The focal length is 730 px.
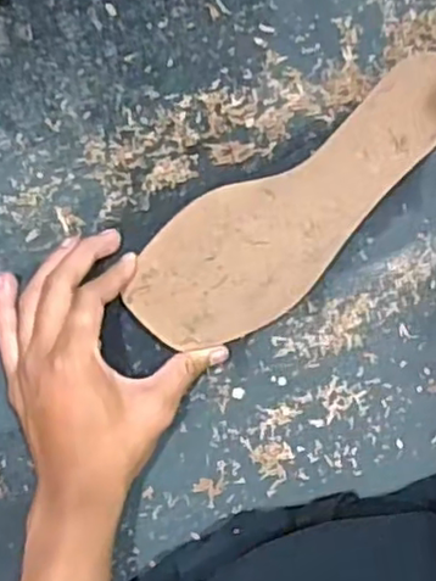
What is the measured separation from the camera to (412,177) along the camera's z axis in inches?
18.34

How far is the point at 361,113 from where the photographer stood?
1.507 feet

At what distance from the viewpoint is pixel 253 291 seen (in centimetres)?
45.4

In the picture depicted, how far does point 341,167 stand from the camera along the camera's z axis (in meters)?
0.457

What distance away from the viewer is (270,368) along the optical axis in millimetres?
469

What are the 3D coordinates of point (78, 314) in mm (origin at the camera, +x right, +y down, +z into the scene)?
(-80, 16, 425)

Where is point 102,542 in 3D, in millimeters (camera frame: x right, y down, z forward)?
(-66, 145, 407)

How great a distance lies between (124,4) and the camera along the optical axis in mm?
484

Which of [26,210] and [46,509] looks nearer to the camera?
[46,509]

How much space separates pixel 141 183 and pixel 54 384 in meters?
0.151

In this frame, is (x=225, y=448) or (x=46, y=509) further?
(x=225, y=448)

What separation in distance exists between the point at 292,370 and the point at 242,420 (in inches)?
1.79

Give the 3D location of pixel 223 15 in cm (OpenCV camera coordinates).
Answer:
(0.4, -17.1, 49.2)

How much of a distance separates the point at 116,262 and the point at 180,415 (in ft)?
0.344

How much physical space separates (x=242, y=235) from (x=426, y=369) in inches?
5.68

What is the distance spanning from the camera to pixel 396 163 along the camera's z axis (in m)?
0.458

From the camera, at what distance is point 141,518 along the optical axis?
1.520 ft

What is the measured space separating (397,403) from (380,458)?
3.7 centimetres

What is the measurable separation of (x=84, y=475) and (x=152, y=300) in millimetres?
114

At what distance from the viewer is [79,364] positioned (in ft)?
1.354
